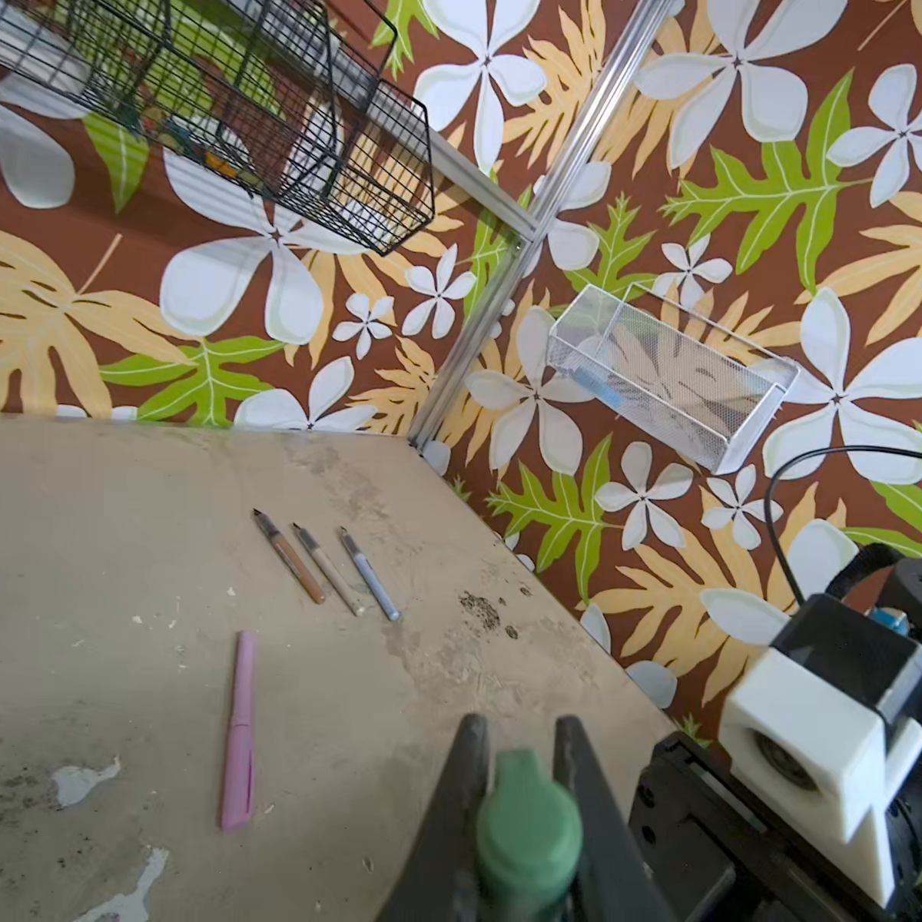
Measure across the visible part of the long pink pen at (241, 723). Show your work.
Actual span ≈ 13.1 cm
Opposite edges: (234, 828), (249, 632)
Span in the image = √((249 − 234)² + (828 − 632)²) = 197 px
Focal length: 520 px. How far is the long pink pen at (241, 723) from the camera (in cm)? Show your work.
Distance = focal length × actual span ÷ span in the image = 520 × 13.1 ÷ 197 = 34.6 cm
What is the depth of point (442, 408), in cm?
92.0
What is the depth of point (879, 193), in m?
0.602
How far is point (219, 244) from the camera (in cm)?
52.6
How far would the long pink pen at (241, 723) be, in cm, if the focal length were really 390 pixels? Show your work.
Distance = focal length × actual span ÷ span in the image = 390 × 13.1 ÷ 197 = 25.9 cm
